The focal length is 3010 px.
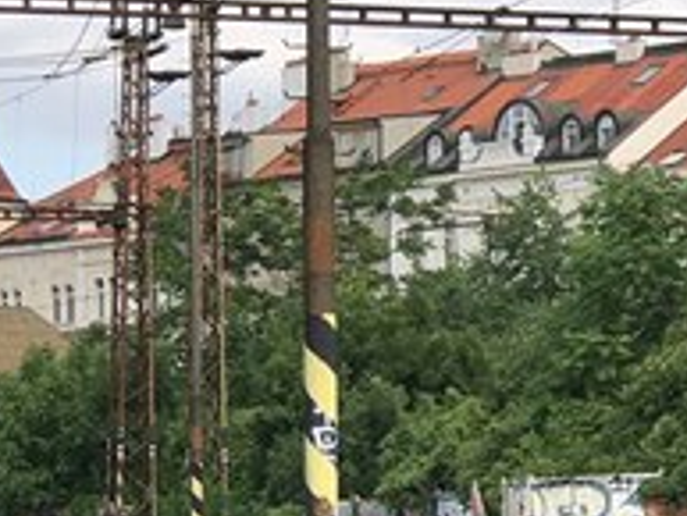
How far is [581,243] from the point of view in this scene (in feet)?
205

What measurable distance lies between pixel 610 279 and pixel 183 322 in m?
21.3

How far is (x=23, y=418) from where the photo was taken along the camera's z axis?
76.1 m

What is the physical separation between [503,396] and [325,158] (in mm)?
40505

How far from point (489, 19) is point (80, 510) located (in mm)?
34101

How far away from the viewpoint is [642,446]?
49153mm

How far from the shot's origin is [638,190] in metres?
63.6

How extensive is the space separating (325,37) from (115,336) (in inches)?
1347

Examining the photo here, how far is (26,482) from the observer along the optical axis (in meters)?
75.9

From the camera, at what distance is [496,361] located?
6910 cm

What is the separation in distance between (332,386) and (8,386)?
55.9 metres

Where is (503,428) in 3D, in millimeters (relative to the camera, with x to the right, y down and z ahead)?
(2998, 3197, 56188)

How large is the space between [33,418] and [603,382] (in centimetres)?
2275

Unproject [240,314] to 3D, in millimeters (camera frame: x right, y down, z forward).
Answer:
(-2675, 1479, 78058)

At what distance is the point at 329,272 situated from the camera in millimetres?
23644

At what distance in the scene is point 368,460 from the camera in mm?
64568

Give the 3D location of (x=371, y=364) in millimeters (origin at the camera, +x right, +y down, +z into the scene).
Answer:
(644, 2414, 67956)

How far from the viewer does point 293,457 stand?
6422cm
